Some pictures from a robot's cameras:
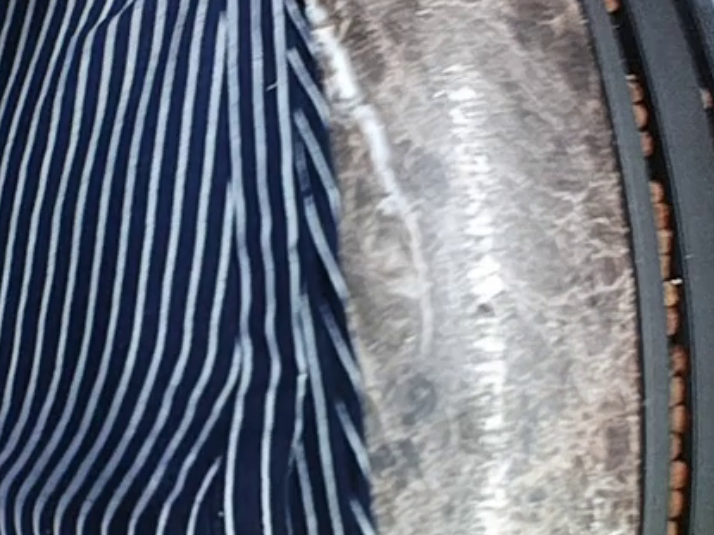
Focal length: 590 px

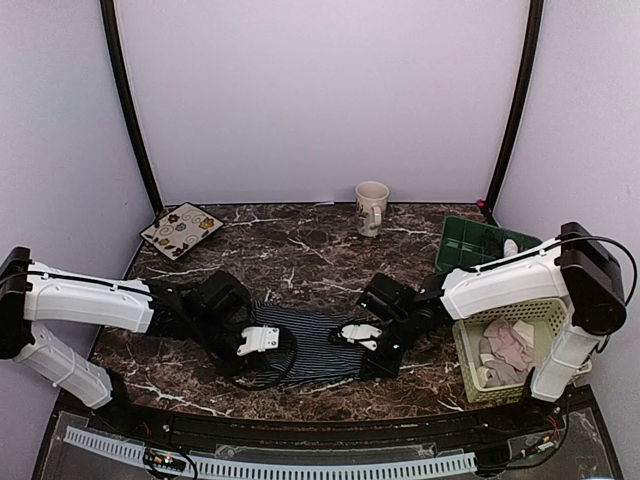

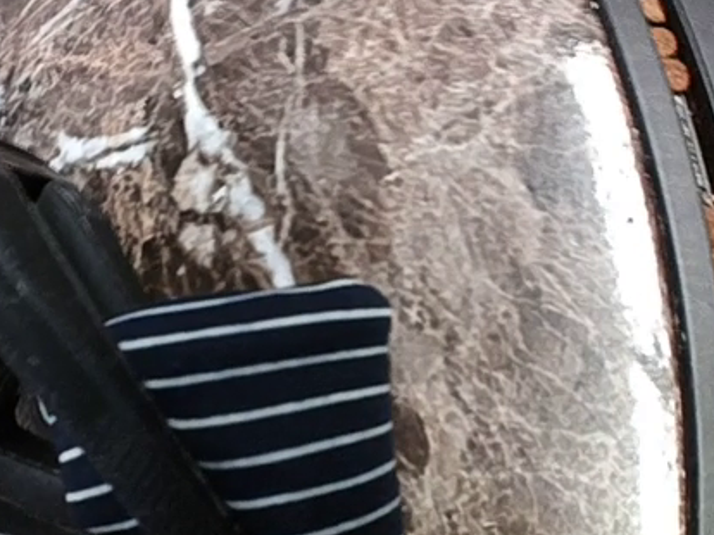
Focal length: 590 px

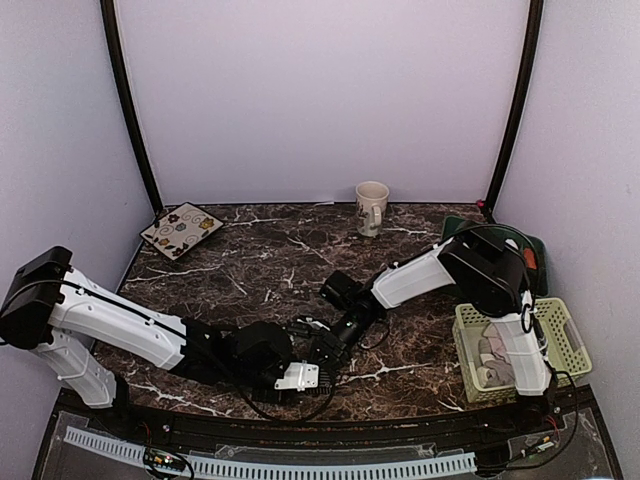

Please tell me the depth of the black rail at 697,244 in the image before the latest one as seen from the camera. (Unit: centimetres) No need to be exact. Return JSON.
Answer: {"result_cm": 11}
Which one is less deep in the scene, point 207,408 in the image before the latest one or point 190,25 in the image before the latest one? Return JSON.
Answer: {"result": "point 207,408 in the image before the latest one"}
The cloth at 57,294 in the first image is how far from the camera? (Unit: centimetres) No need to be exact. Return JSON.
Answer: {"result_cm": 13}
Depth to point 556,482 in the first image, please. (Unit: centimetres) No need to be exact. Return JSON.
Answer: {"result_cm": 14}
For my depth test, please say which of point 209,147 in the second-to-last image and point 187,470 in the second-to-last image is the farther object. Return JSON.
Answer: {"result": "point 209,147 in the second-to-last image"}
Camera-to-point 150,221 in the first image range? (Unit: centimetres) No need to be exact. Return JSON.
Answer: {"result_cm": 14}
